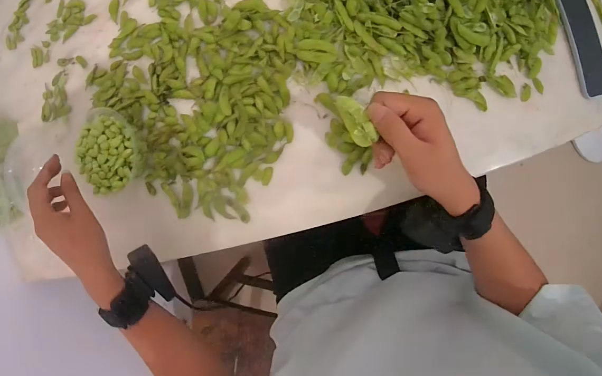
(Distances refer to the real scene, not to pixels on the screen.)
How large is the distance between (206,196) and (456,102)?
1.048 feet

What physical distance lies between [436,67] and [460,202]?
15.5cm

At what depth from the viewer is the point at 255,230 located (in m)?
0.38

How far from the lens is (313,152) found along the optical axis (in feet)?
1.21

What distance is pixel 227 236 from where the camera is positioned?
1.261 ft

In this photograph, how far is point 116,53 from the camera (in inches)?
14.44

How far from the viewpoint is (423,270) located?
1.402 ft

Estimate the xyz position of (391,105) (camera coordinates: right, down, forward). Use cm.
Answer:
(7.5, -6.5, 25.1)

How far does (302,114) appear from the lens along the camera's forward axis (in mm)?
368

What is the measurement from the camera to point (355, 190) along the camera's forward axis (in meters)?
0.36

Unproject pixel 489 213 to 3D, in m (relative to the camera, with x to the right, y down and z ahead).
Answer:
(0.179, 0.025, 0.268)

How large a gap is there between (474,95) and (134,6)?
0.46 metres

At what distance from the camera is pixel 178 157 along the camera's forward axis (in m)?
0.37

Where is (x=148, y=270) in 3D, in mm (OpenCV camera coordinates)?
(-169, 96, 329)

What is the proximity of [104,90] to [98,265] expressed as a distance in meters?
0.24

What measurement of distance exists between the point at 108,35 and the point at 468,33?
18.48 inches

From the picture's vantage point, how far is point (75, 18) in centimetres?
36.5

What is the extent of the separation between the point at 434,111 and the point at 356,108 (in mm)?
66
